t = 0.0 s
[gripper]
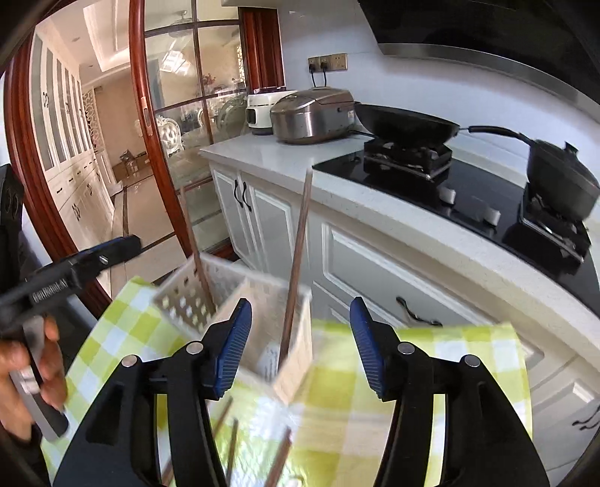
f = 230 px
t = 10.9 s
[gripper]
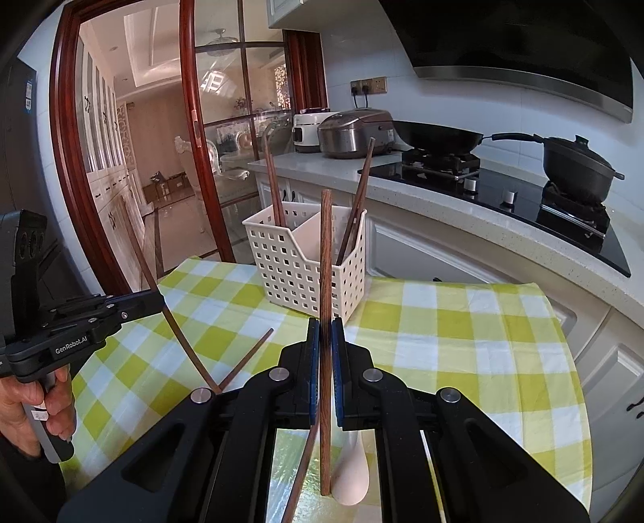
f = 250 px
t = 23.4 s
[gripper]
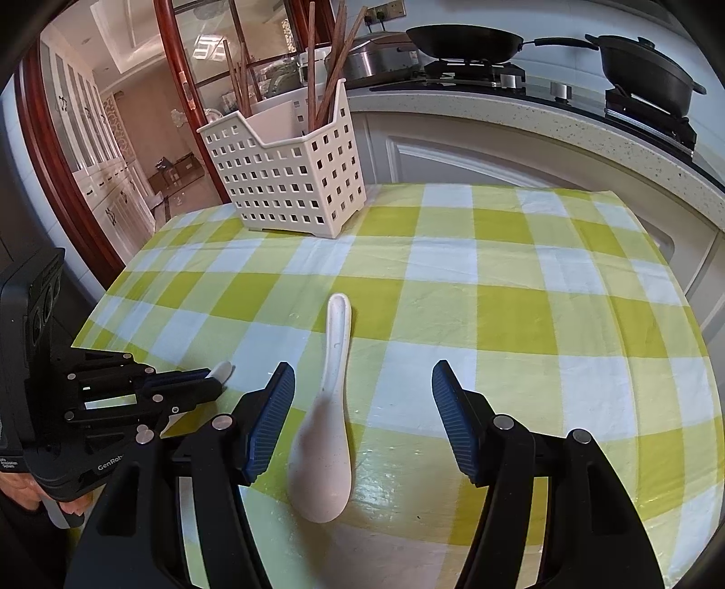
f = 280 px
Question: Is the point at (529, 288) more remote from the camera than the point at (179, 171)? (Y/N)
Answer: N

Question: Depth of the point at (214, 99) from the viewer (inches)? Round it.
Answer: 117 inches

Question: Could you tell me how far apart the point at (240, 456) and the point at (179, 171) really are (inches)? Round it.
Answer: 240 inches

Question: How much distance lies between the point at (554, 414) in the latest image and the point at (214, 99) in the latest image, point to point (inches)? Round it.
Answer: 191 inches

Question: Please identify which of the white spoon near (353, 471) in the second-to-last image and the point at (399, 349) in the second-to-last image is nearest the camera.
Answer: the white spoon near (353, 471) in the second-to-last image

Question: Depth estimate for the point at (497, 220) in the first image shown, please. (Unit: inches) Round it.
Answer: 13 inches

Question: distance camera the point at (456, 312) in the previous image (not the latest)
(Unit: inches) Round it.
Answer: 13 inches

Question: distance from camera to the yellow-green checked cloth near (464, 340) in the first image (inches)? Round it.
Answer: 11 inches

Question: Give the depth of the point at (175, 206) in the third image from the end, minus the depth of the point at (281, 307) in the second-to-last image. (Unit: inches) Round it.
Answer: 31 inches

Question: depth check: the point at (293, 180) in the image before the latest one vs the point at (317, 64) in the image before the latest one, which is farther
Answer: the point at (317, 64) in the image before the latest one

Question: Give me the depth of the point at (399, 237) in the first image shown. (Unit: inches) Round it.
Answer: 15 inches

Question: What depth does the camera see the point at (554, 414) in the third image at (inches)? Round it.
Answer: 5 inches

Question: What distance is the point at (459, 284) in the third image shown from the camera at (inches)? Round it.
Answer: 8 inches

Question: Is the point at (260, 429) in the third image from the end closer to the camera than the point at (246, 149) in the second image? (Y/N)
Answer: Y

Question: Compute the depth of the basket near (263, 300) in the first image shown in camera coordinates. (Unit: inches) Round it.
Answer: 9 inches

